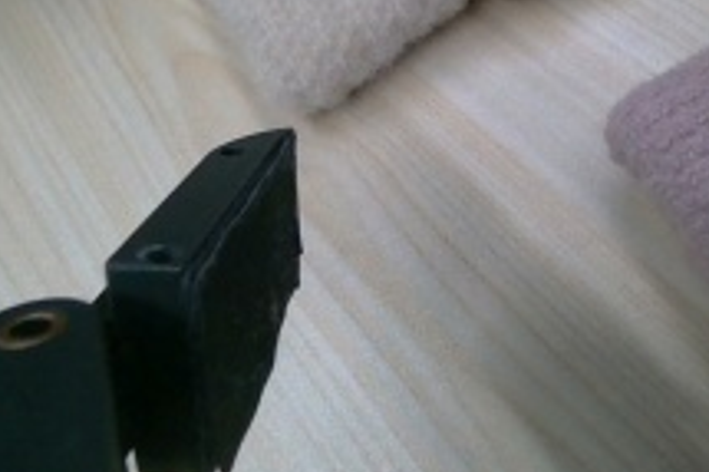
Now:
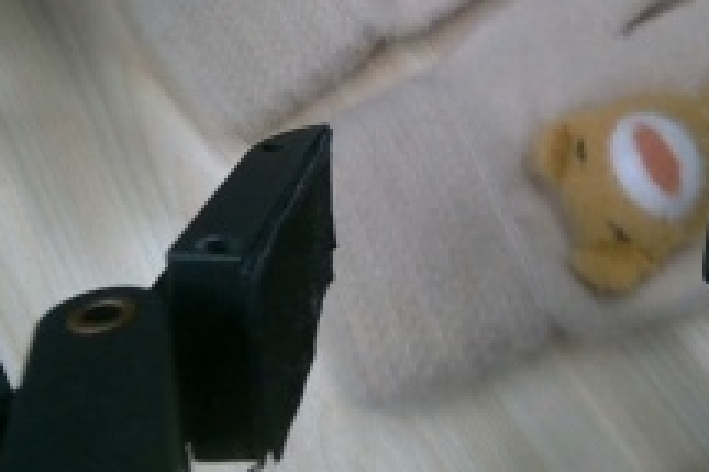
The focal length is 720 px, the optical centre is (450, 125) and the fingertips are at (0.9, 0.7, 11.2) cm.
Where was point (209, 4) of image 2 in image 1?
out of view
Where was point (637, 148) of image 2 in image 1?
out of view
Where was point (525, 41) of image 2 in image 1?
out of view
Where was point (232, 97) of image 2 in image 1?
out of view
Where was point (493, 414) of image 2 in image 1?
[427, 97]
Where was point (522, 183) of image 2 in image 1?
out of view
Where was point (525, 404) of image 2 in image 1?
[462, 83]
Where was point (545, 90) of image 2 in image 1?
out of view
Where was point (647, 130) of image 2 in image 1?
out of view
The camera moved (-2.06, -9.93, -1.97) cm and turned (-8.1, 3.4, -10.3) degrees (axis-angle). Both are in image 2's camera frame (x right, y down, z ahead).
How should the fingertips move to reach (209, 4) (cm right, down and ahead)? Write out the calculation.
Match in image 1: out of view, so can't triangulate
Depth by eye ≈ 20.4 cm
Right of the camera = (x − centre x) × depth / focal length = (209 − 450) × 20.4 / 720 = -6.8 cm
Down from the camera = (y − centre y) × depth / focal length = (4 − 125) × 20.4 / 720 = -3.4 cm
From the fingertips = (right, down, depth) − fingertips = (-6.8, -3.4, 20.4) − (0.9, 0.7, 11.2) = (-7.7, -4.1, 9.2) cm
If I closed now, would that point be between the fingertips? no
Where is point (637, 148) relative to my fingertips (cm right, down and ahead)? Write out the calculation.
Match in image 1: out of view, so can't triangulate
Depth by eye ≈ 16.0 cm
Right of the camera = (x − centre x) × depth / focal length = (637 − 450) × 16.0 / 720 = 4.2 cm
Down from the camera = (y − centre y) × depth / focal length = (148 − 125) × 16.0 / 720 = 0.5 cm
From the fingertips = (right, down, depth) − fingertips = (4.2, 0.5, 16.0) − (0.9, 0.7, 11.2) = (3.3, -0.2, 4.8) cm
If I closed now, would that point be between the fingertips? no
